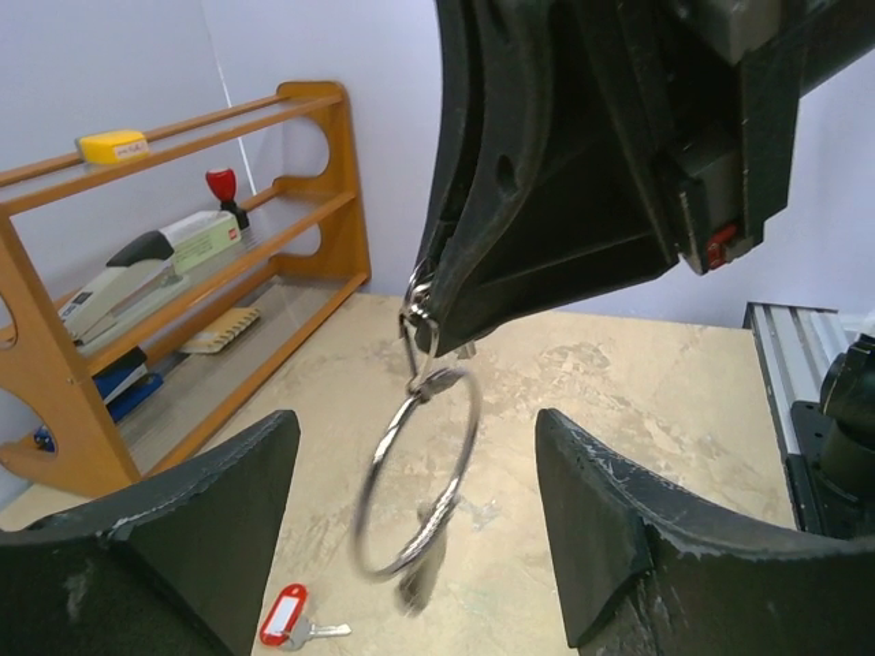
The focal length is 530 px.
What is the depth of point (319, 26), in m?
0.69
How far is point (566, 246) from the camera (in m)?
0.14
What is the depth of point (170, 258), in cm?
54.2
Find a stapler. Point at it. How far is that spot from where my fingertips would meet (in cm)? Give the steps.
Where the fingertips would meet: pixel (414, 422), depth: about 14.8 cm
Stapler: pixel (138, 280), depth: about 50.1 cm
Forward = object depth - fingertip depth = 50.1 - 14.8 = 35.3 cm
Right of the fingertips: about -28.2 cm
Down from the fingertips: about -7.4 cm
Total distance = sqrt(forward^2 + right^2 + down^2) = sqrt(35.3^2 + (-28.2)^2 + (-7.4)^2) = 45.8 cm
